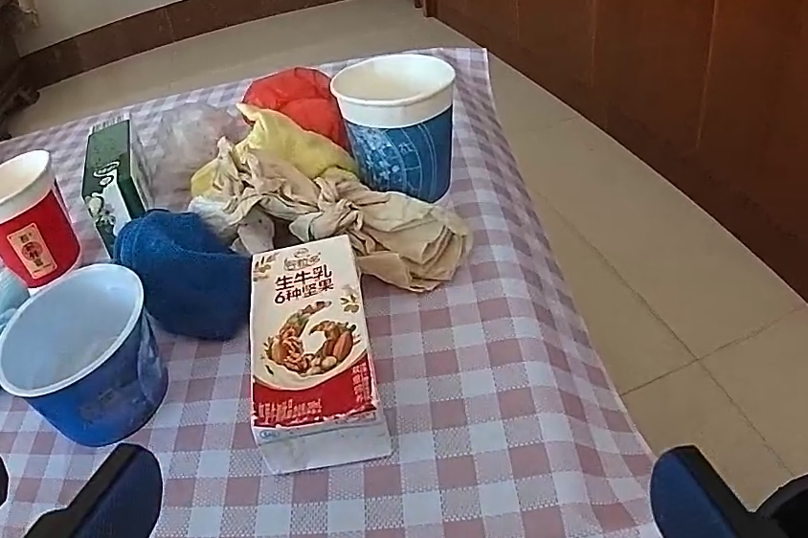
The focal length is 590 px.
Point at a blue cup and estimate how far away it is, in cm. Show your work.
Position in the image: (416, 130)
Edges: (346, 124), (452, 128)
Apparent span = √((452 − 346)² + (128 − 124)²) = 106 px
Physical span ≈ 5.9 cm
Distance = focal length × physical span / apparent span = 590 × 5.9 / 106 = 32.8 cm
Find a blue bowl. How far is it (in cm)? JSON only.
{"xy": [76, 351], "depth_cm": 26.9}
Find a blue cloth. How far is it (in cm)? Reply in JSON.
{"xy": [193, 278], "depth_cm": 28.4}
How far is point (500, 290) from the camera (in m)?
0.296
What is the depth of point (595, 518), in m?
0.201
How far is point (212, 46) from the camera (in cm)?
230.8
